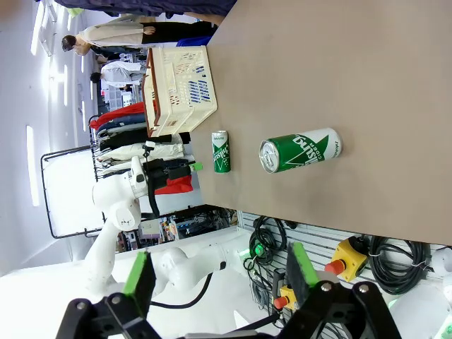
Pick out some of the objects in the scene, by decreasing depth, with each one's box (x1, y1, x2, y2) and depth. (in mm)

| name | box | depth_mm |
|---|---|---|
| black clothes rack | [88, 114, 101, 182] | 2140 |
| red garment | [90, 102, 145, 130] | 2130 |
| coiled black cable | [249, 216, 287, 266] | 989 |
| yellow emergency stop box | [280, 285, 297, 311] | 814 |
| cream plastic basket | [143, 46, 218, 136] | 800 |
| green and white can | [212, 131, 231, 173] | 793 |
| yellow emergency stop box | [332, 239, 367, 282] | 508 |
| coiled black cable | [369, 237, 433, 295] | 418 |
| green and white can | [259, 128, 342, 173] | 351 |

